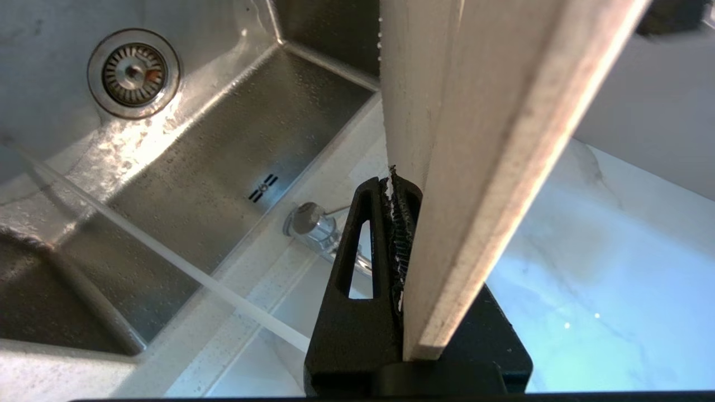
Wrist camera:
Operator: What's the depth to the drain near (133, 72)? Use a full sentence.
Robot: The z-distance from the camera to the drain near (133, 72) is 0.46 m.
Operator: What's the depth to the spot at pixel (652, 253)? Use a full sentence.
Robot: The z-distance from the camera to the spot at pixel (652, 253) is 0.55 m.
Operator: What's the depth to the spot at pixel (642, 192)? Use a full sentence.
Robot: The z-distance from the camera to the spot at pixel (642, 192) is 0.60 m.
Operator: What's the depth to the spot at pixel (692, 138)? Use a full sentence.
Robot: The z-distance from the camera to the spot at pixel (692, 138) is 0.53 m.
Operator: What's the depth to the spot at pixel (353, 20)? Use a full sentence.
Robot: The z-distance from the camera to the spot at pixel (353, 20) is 0.52 m.
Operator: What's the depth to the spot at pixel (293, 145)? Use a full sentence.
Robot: The z-distance from the camera to the spot at pixel (293, 145) is 0.54 m.
